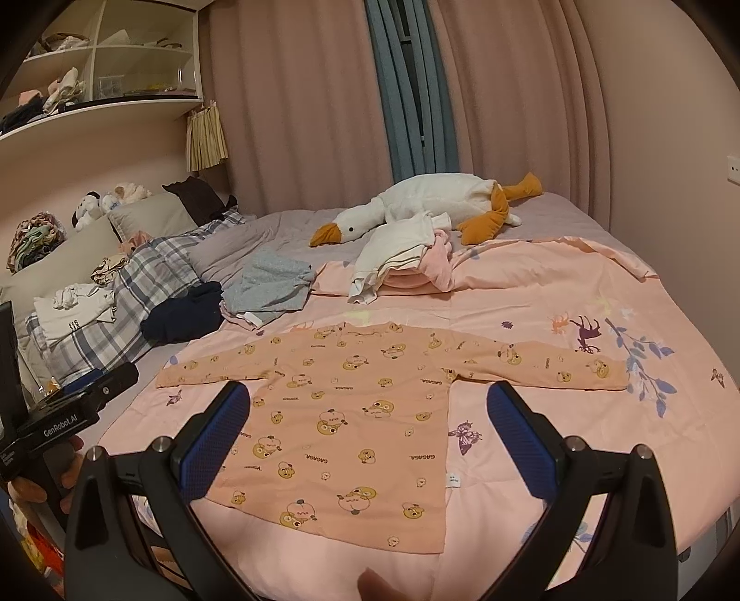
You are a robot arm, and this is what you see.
Along the camera's viewing axis, the spot at (453, 71) is 99 centimeters out.
The distance separating the spot at (299, 351) and the spot at (188, 121) is roughly 174 centimeters.
Looking at the spot at (491, 238) and the spot at (446, 268), the one further back is the spot at (491, 238).
Of the spot at (566, 421) and the spot at (511, 292), the one in front from the camera's view is the spot at (566, 421).
The distance separating the spot at (566, 421) and the spot at (446, 268) is roughly 44 centimeters.
